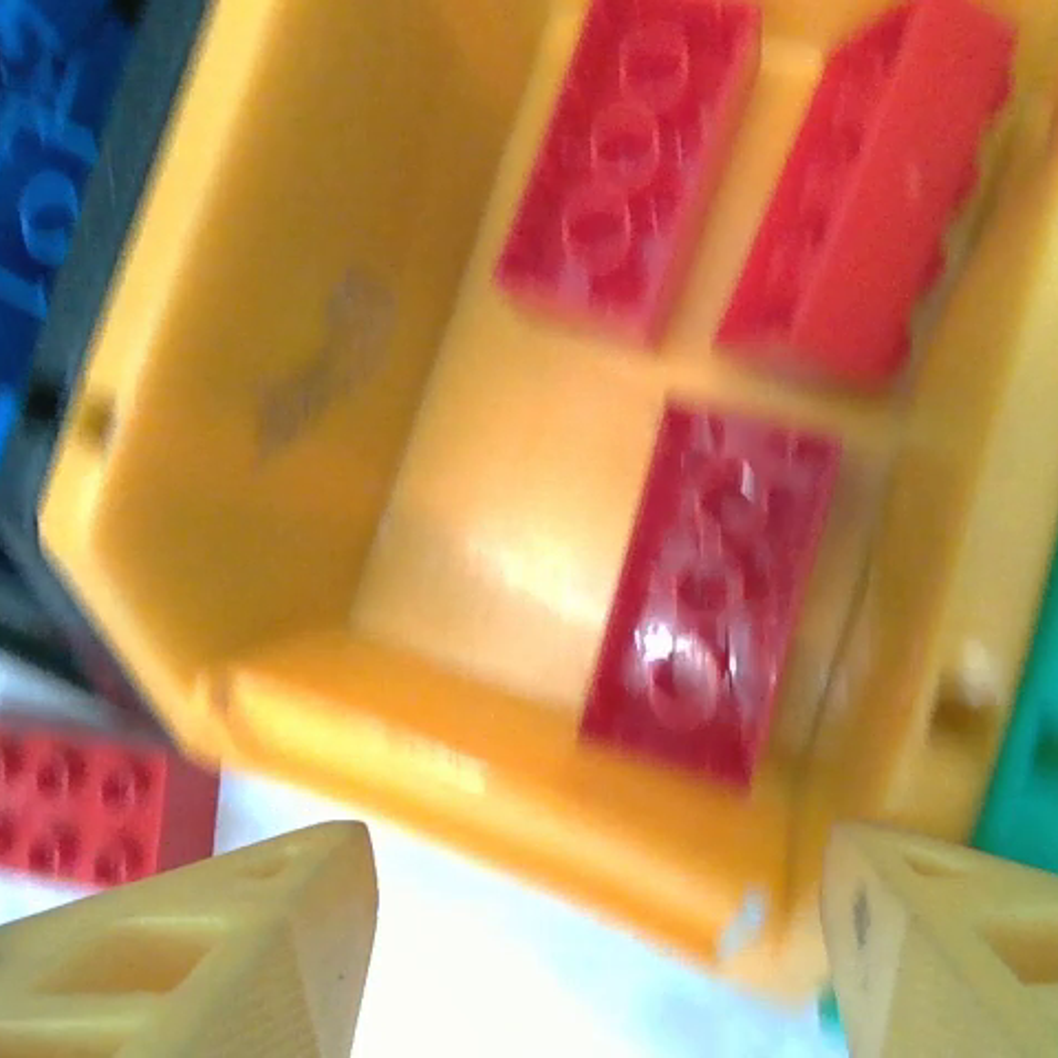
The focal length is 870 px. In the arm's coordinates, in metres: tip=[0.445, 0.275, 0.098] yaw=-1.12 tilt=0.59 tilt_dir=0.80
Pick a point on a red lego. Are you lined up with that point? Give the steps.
Red lego: at (660, 78)
Spot straight below the gripper: (667, 781)
Error right in the image ≈ 0.001 m
Error up in the image ≈ 0.127 m
Image right, in the arm's axes = (cos(yaw), sin(yaw)) = (cos(-1.12), sin(-1.12)) = (0.436, -0.900)
Image up, in the arm's axes = (-sin(yaw), cos(yaw)) = (0.900, 0.436)
Move = error right × image right + error up × image up = 0.001 × (0.436, -0.900) + 0.127 × (0.900, 0.436) = (0.115, 0.054) m
Target = tip + move = (0.445, 0.275) + (0.115, 0.054) = (0.560, 0.329) m
Distance to move = √(0.115² + 0.054²) = 0.127 m
Lined up (within 0.02 m)? 0.127 ≥ 0.02, so no
